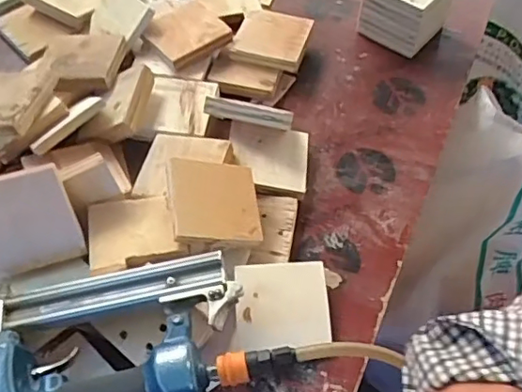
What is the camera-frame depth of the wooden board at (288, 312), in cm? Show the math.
Edges: (234, 308), (329, 308)
Actual size across the view ≈ 9.3 cm
Size in pixels = 329 − 234 = 95 px
Focal length ≈ 570 px
Depth = focal length × actual size ÷ size in pixels = 570 × 9.3 ÷ 95 = 55.8 cm
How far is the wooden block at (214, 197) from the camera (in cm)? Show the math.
Edges: (168, 202), (257, 202)
Actual size across the view ≈ 8.8 cm
Size in pixels = 257 − 168 = 89 px
Depth = focal length × actual size ÷ size in pixels = 570 × 8.8 ÷ 89 = 56.4 cm
